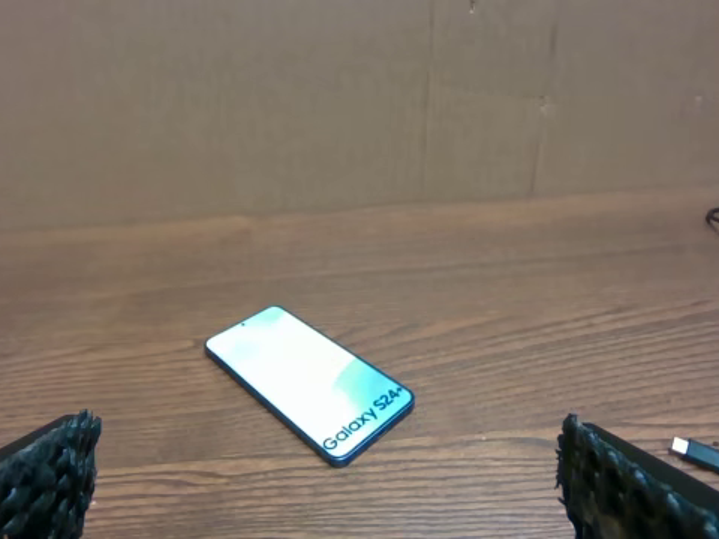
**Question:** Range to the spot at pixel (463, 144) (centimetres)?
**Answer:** 61.2

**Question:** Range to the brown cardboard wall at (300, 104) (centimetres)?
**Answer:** 56.5

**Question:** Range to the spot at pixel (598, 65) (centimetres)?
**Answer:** 58.7

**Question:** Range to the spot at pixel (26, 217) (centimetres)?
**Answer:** 58.5

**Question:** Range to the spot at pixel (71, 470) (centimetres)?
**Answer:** 8.5

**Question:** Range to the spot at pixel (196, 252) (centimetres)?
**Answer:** 52.7

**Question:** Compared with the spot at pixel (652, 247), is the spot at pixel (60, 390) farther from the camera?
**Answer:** No

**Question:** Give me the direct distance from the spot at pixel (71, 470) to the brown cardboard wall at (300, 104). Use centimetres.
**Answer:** 53.3

